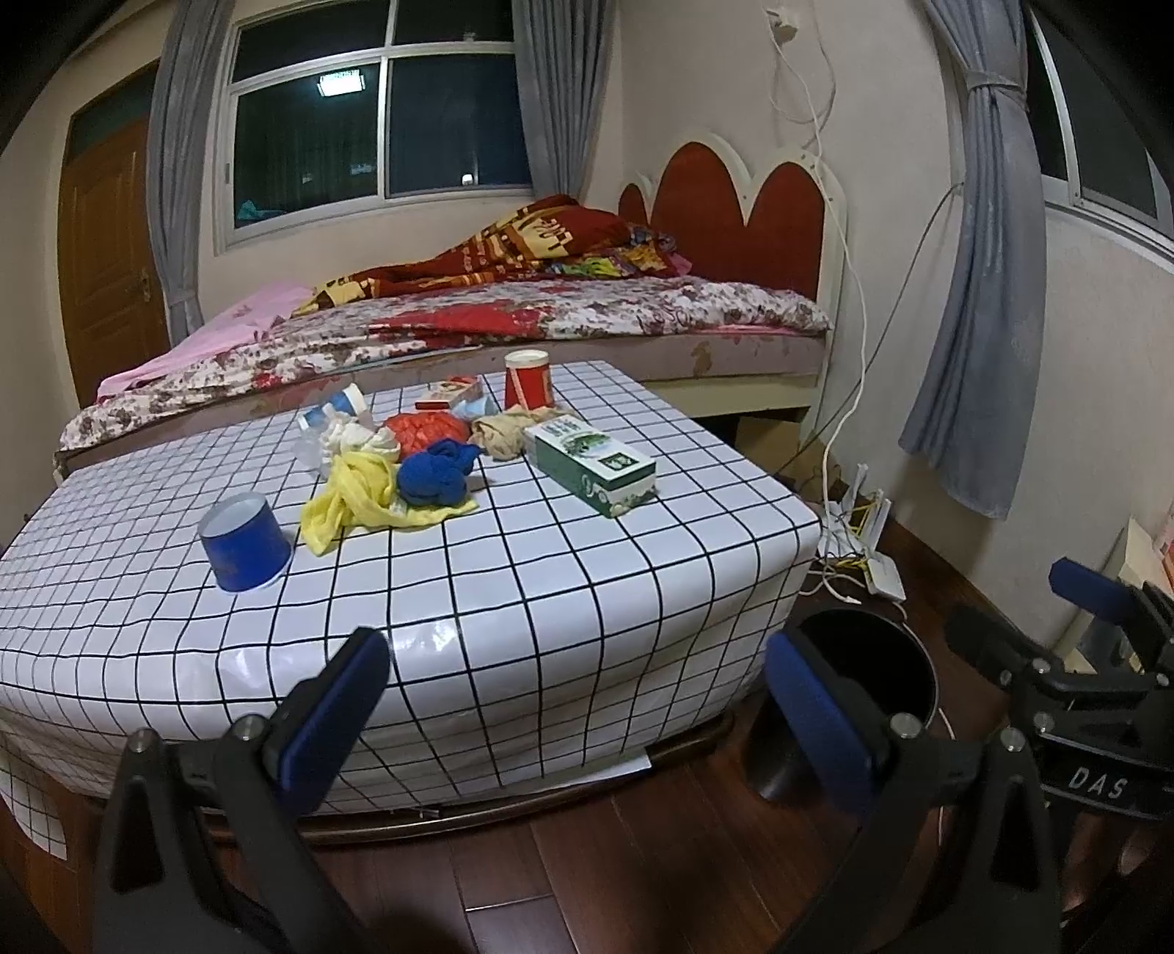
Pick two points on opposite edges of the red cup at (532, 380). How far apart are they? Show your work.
True size: about 5.2 cm
Opposite edges: (505, 380), (550, 380)
Apparent size = 550 - 505 = 45 px
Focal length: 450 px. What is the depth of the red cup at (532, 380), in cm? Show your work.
Distance from the camera = focal length * true size / apparent size = 450 * 5.2 / 45 = 52.0 cm
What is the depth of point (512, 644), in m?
0.275
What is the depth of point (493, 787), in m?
0.399
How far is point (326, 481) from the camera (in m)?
0.435
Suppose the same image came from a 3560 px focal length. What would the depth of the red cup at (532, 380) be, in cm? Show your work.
Distance from the camera = focal length * true size / apparent size = 3560 * 5.2 / 45 = 411.4 cm
